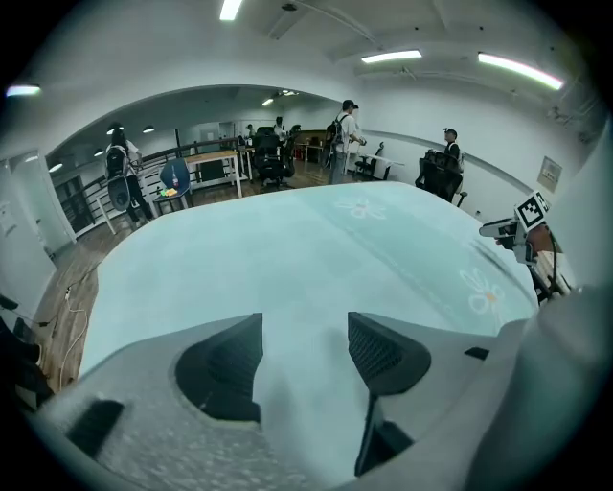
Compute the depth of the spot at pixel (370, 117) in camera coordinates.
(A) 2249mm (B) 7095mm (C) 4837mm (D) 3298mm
D
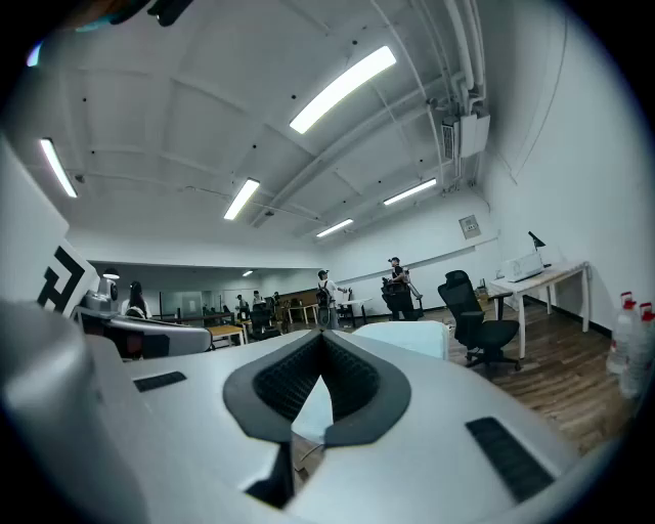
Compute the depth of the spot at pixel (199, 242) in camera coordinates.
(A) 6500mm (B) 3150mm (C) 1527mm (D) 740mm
B
